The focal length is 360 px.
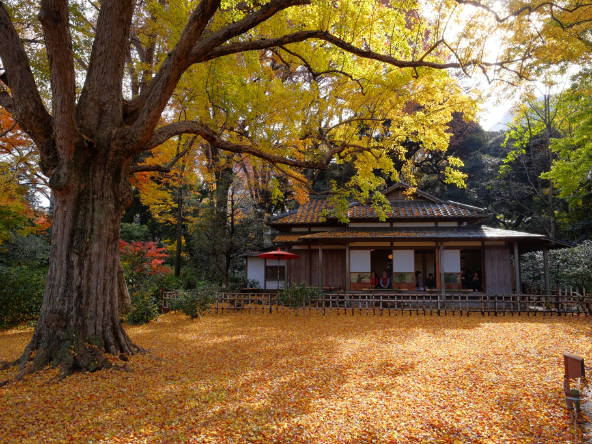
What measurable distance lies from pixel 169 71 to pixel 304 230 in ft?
42.7

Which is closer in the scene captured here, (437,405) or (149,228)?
(437,405)

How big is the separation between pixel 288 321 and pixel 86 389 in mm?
7358

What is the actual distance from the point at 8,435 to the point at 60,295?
252 cm

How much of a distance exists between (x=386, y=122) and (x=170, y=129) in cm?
2053

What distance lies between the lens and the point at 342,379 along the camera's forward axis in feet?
18.0

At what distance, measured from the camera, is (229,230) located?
54.8ft

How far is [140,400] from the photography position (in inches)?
177

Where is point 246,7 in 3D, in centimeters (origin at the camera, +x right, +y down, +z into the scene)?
(-136, -591, 992)

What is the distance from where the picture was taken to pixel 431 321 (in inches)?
457

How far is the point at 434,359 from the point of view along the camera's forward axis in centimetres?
667

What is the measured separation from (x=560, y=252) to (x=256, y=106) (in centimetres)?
1658

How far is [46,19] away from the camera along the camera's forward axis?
5.27 metres

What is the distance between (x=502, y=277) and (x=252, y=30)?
14.2 m

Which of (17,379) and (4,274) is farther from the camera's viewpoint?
(4,274)

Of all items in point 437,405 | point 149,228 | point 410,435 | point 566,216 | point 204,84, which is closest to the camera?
point 410,435

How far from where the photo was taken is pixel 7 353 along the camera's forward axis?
7.35m

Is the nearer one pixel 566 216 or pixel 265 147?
pixel 265 147

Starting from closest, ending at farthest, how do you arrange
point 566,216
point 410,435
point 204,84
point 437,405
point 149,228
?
point 410,435
point 437,405
point 204,84
point 566,216
point 149,228

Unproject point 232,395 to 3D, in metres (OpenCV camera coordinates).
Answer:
(-0.84, 2.28, 4.74)

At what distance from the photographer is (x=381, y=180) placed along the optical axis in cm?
1210

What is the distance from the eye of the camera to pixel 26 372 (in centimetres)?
531

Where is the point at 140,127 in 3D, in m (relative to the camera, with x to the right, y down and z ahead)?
(-2.58, -1.58, 6.01)
